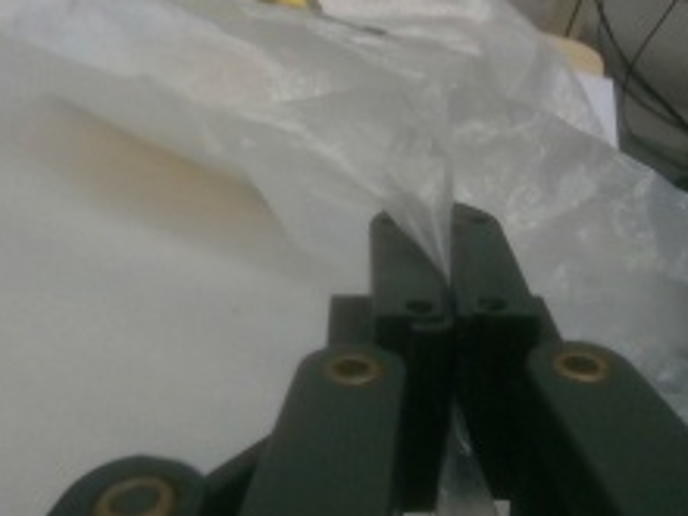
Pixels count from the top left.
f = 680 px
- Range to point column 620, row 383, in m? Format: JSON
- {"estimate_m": 0.068}
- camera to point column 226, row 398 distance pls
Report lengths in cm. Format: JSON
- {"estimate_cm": 24.8}
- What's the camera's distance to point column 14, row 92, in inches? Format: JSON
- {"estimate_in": 13.9}
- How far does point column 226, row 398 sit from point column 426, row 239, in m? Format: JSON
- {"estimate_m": 0.160}
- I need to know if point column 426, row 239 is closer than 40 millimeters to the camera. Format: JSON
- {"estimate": false}
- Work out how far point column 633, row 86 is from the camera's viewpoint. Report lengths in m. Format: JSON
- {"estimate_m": 1.855}
